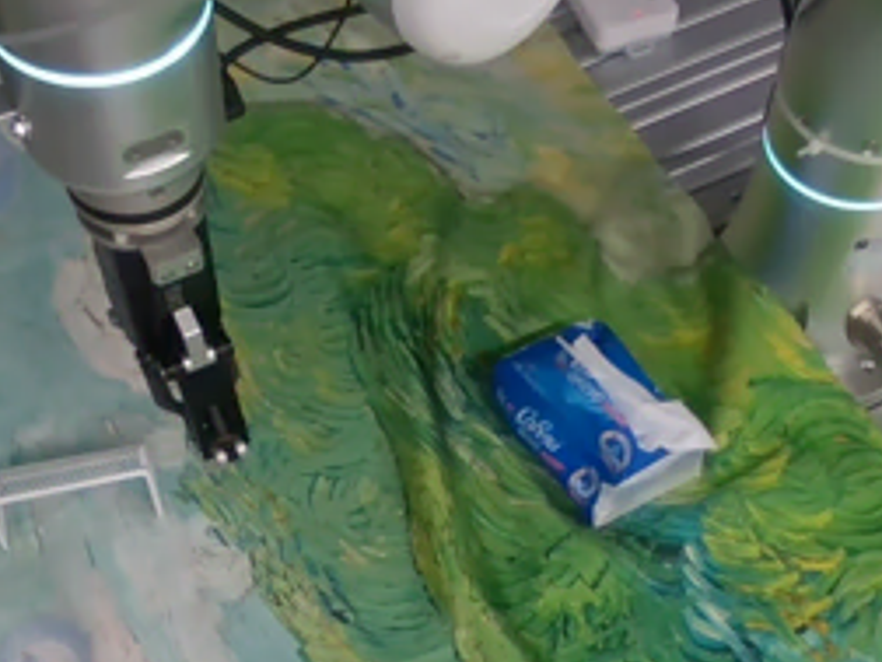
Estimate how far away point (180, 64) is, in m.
0.702
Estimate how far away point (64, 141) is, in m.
0.722
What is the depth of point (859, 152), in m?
1.043
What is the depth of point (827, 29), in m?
0.996
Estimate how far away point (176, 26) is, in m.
0.684
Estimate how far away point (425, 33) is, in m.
0.642
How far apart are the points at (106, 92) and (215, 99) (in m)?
0.068
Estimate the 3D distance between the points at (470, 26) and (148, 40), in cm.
13.9
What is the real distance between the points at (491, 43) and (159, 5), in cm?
13.8
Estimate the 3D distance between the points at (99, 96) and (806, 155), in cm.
54.5
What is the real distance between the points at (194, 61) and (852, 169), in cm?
50.8
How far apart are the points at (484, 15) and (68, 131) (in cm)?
19.8
